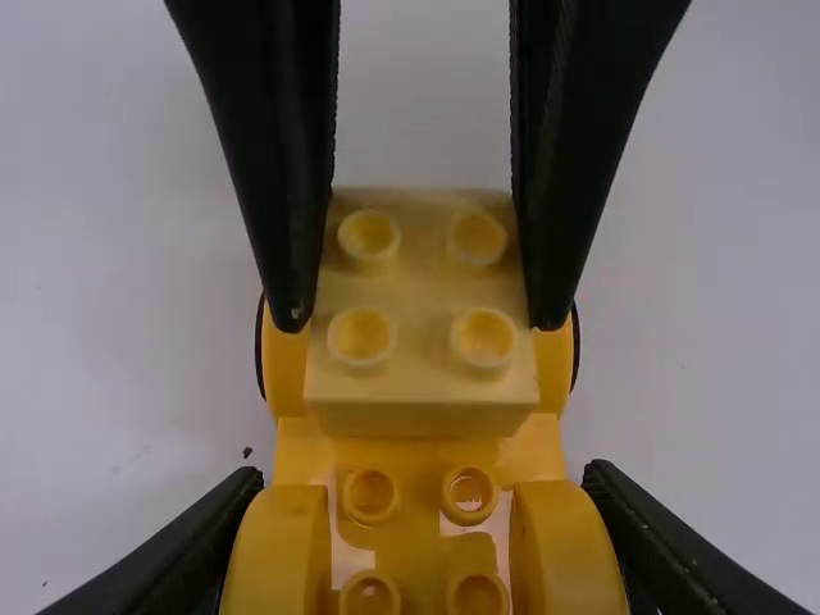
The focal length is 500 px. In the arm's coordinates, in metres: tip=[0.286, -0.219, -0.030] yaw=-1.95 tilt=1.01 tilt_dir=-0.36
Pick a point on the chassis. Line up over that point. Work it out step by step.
Chassis: at (433, 564)
Going straight down, the gripper lands at: (423, 493)
Offset right in the image ≈ 0.002 m
Offset up in the image ≈ -0.013 m
Image right, in the arm's axes = (cos(yaw), sin(yaw)) = (cos(-1.95), sin(-1.95)) = (-0.370, -0.929)
Image up, in the arm's axes = (-sin(yaw), cos(yaw)) = (0.929, -0.370)
Move = offset right × image right + offset up × image up = 0.002 × (-0.370, -0.929) + (-0.013) × (0.929, -0.370) = (-0.013, 0.003) m
Goal = tip + move = (0.286, -0.219) + (-0.013, 0.003) = (0.273, -0.216) m
Length of the move = √((-0.013)² + 0.003²) = 0.013 m
Lined up before moving (within 0.02 m)? 0.013 < 0.02, so yes
